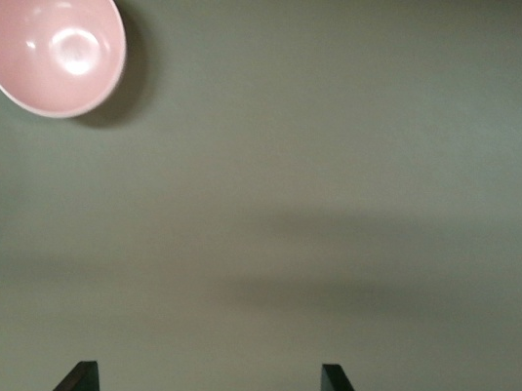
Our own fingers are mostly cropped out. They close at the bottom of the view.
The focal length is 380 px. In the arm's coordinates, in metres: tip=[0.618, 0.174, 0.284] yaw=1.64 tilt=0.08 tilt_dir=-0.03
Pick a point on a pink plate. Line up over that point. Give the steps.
Pink plate: pixel (53, 54)
Where the gripper would land: (228, 239)
Gap right in the image ≈ -0.180 m
Gap up in the image ≈ 0.202 m
Image right, in the arm's axes = (cos(yaw), sin(yaw)) = (cos(1.64), sin(1.64)) = (-0.069, 0.998)
Image up, in the arm's axes = (-sin(yaw), cos(yaw)) = (-0.998, -0.069)
Move = gap right · image right + gap up · image up = -0.180 · (-0.069, 0.998) + 0.202 · (-0.998, -0.069) = (-0.189, -0.194) m
New position = tip + move = (0.618, 0.174) + (-0.189, -0.194) = (0.429, -0.020) m
Distance to move = √((-0.189)² + (-0.194)²) = 0.271 m
Lined up to begin with (within 0.02 m)? 0.271 ≥ 0.02, so no
